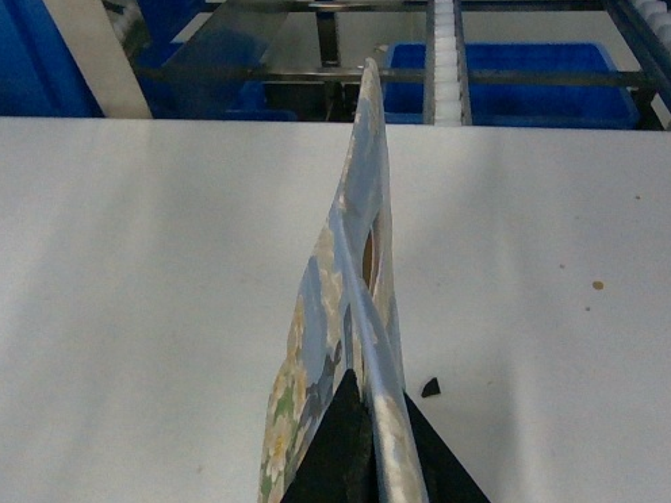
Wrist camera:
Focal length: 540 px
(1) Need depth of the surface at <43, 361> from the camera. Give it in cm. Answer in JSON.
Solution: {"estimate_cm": 26.1}
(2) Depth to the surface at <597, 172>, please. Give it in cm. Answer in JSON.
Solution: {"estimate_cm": 29.7}
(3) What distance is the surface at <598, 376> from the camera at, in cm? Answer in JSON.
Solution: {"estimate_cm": 22.9}
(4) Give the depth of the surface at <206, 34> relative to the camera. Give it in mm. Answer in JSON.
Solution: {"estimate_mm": 493}
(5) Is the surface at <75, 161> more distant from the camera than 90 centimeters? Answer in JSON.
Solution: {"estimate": false}
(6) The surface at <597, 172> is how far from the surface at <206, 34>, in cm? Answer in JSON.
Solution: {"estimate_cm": 36.1}
